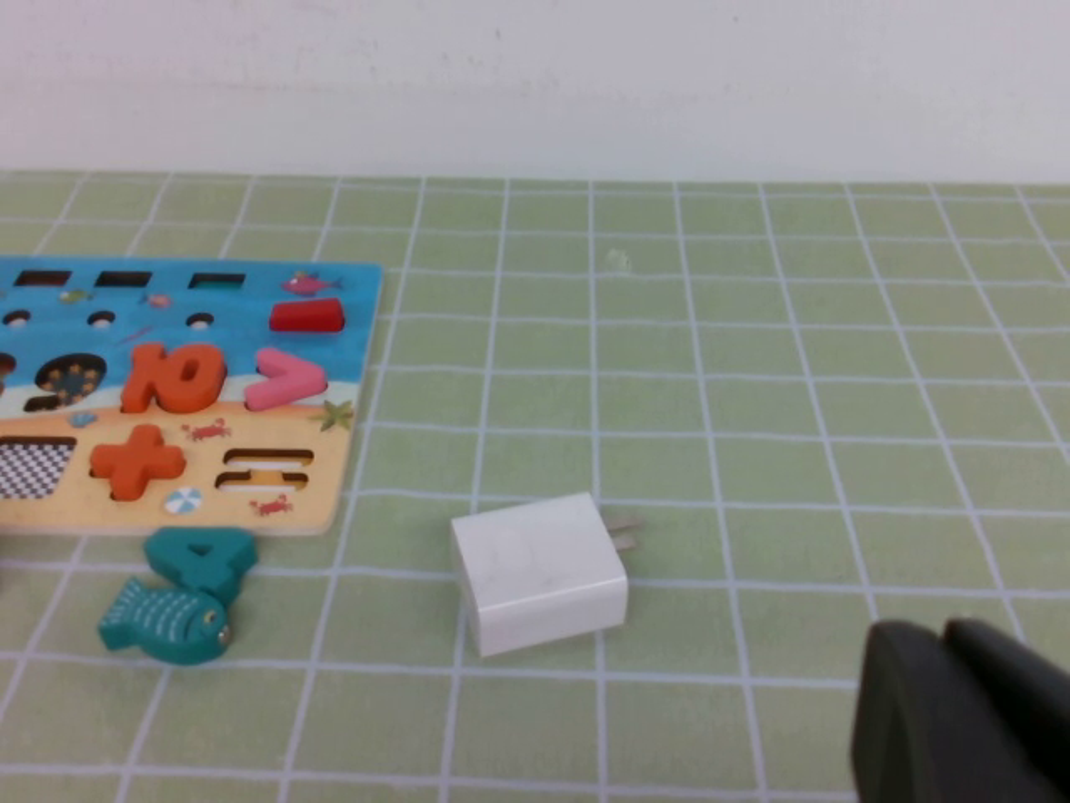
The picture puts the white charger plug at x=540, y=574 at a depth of 341 mm.
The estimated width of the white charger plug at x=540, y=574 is 54 mm.
